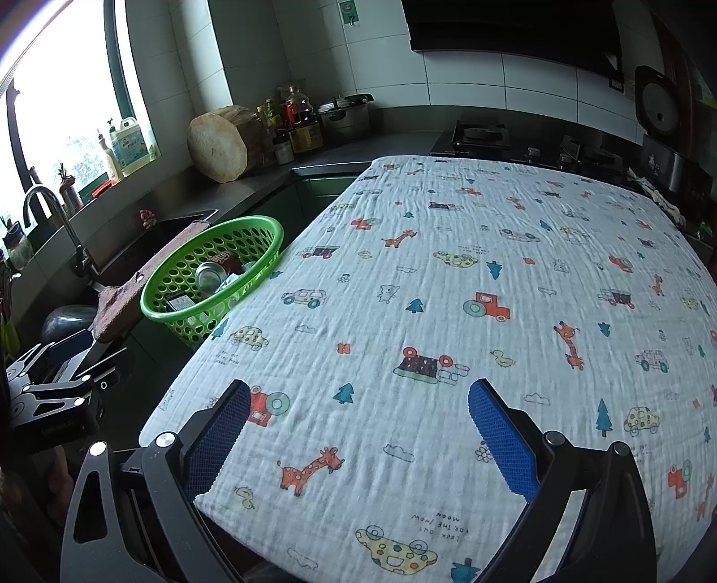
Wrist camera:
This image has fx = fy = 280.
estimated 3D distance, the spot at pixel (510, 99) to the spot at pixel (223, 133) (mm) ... 1101
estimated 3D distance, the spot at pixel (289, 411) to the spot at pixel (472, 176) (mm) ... 531
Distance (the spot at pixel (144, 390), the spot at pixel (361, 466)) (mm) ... 564
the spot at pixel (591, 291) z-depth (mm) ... 221
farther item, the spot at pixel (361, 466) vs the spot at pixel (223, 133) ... spot at pixel (223, 133)
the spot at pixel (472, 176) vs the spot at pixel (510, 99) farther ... spot at pixel (510, 99)
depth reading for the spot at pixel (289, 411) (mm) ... 200
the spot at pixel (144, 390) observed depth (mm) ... 454
